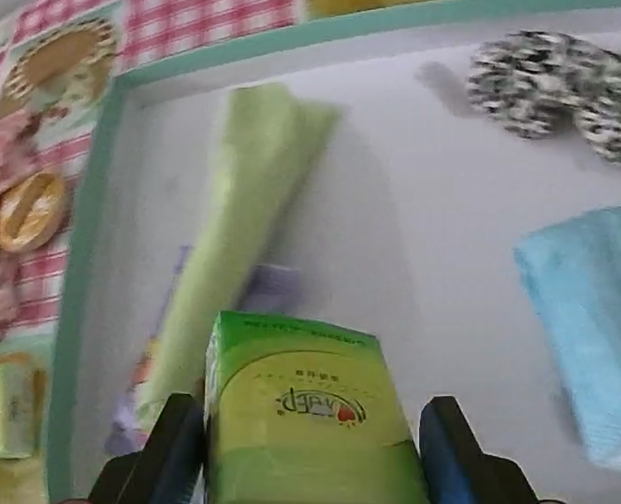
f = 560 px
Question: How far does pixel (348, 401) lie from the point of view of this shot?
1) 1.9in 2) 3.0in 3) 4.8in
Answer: 3)

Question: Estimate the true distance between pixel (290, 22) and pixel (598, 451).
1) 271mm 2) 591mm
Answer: 1)

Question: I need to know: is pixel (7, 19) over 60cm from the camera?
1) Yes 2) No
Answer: 2)

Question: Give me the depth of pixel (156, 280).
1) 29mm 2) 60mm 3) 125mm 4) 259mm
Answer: 4)

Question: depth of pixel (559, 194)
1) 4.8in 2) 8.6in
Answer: 2)

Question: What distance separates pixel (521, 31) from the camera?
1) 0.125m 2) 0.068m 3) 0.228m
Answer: 3)

